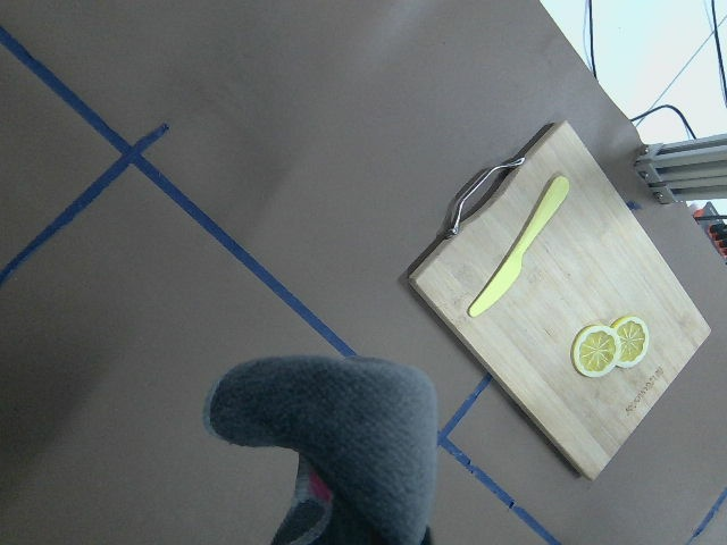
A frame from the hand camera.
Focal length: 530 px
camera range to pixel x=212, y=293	466 millimetres
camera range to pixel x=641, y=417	619 millimetres
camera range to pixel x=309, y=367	160 millimetres
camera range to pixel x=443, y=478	556 millimetres
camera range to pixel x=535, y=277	555 millimetres
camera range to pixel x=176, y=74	442 millimetres
